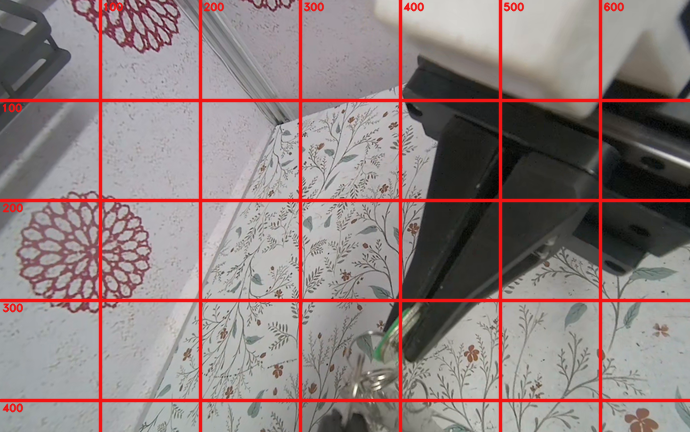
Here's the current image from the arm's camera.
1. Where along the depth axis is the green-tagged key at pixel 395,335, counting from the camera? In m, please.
about 0.117 m
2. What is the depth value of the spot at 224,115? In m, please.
about 0.726 m
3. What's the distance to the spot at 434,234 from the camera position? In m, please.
about 0.113 m
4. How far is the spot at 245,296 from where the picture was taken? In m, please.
about 0.519 m
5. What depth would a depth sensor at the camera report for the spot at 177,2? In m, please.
about 0.661 m
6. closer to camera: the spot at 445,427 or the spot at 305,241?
the spot at 445,427
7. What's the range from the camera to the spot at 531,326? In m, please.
about 0.300 m
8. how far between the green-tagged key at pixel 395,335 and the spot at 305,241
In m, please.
about 0.412 m
